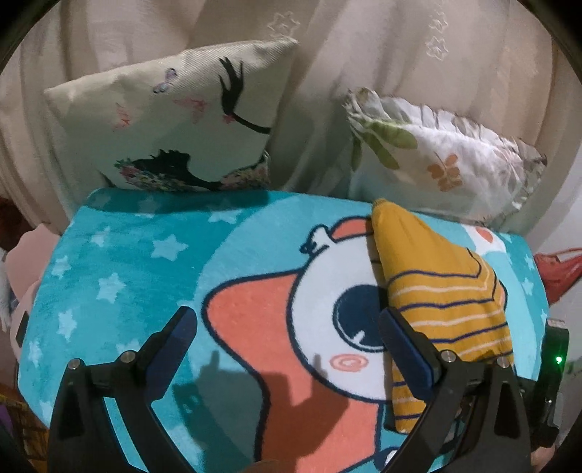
Can you tell me which is farther away, pixel 129,170 or pixel 316,426?
A) pixel 316,426
B) pixel 129,170
B
Which would the camera see as farther away: pixel 142,102 or pixel 368,247?
A) pixel 368,247
B) pixel 142,102
A
Estimate how far pixel 129,170 lies from pixel 176,195 in the physical scene.
A) 1.2 inches
B) 2.2 inches
C) 4.0 inches
D) 0.7 inches
C
Give the depth of pixel 385,183 relative to the camera.
A) 8.1 inches
B) 23.6 inches
C) 40.4 inches
D) 13.8 inches
D
Guess how far pixel 176,195 is from the lens.
A) 13.9 inches
B) 9.6 inches
C) 20.1 inches
D) 6.7 inches
A
What is the distance between the camera and pixel 150,351?
A) 1.2 inches
B) 2.6 inches
C) 0.3 inches
D) 0.6 inches
B
